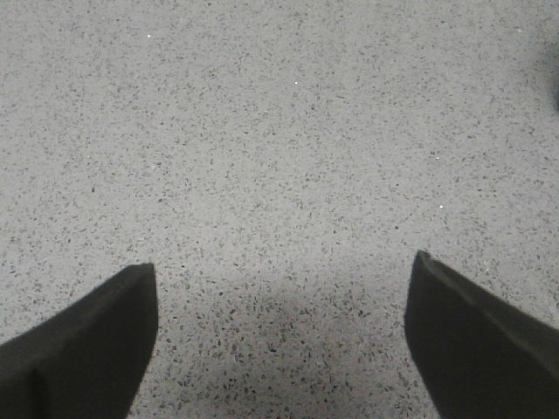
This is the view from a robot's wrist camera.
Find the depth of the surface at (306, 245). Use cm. About 27.9 cm.
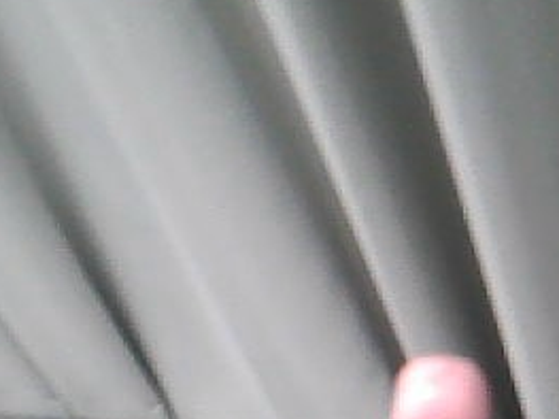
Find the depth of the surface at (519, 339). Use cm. About 57.7 cm.
